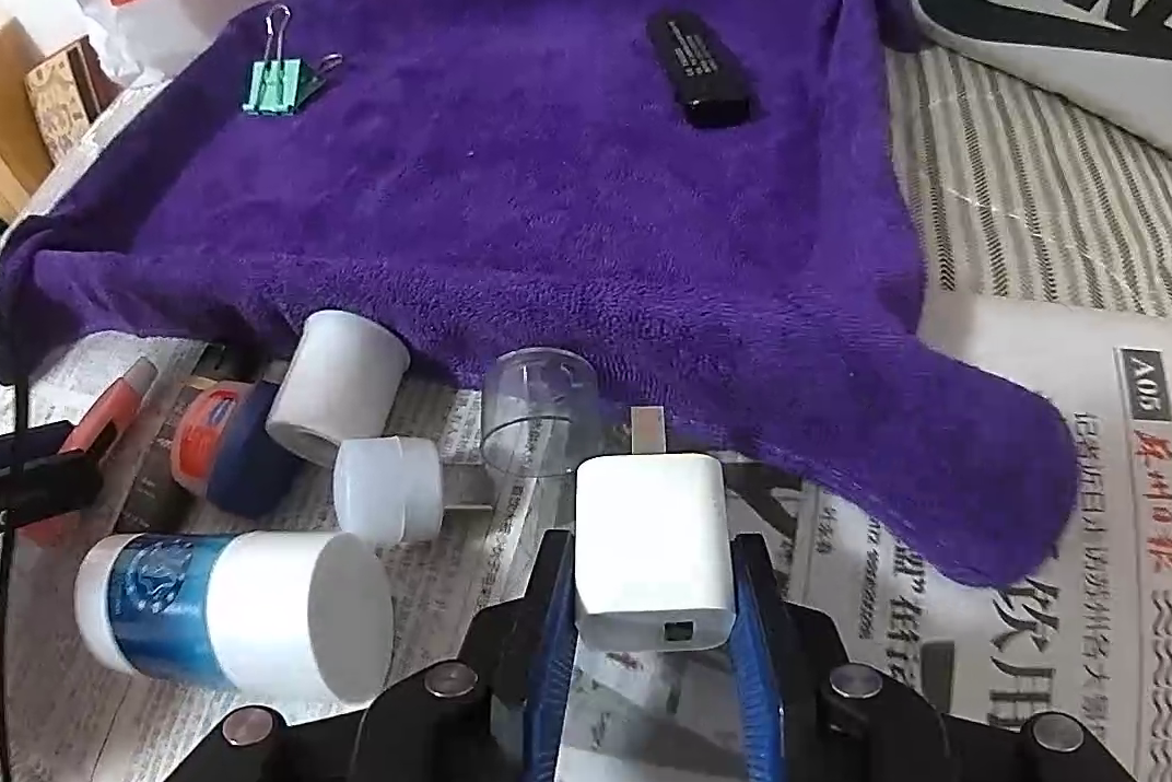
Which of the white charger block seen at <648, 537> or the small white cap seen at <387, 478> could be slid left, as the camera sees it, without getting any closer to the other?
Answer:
the small white cap
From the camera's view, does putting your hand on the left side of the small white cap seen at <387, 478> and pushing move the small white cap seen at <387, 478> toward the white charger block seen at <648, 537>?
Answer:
yes
